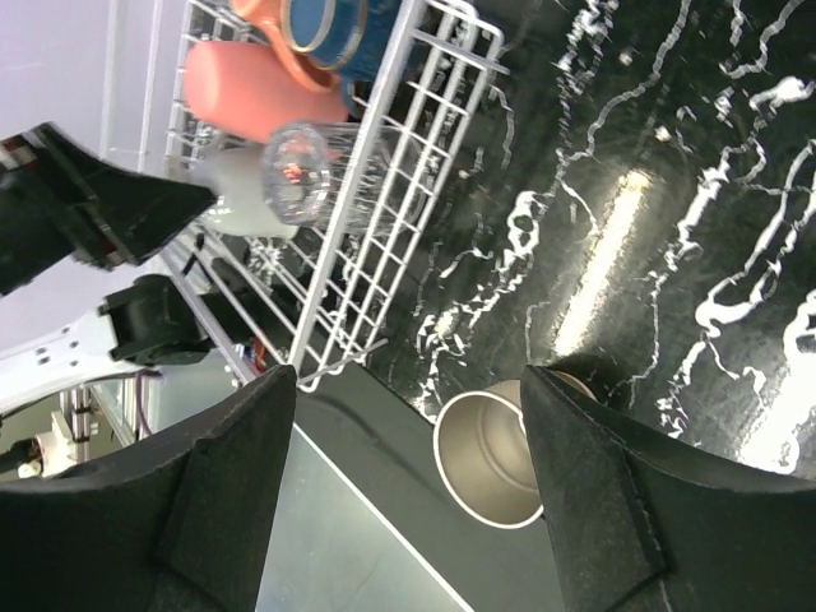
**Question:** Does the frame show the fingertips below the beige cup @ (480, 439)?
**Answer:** No.

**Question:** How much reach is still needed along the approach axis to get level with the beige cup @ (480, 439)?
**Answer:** 6.4 centimetres.

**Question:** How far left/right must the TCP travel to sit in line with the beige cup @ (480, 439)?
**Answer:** 4.6 centimetres right.

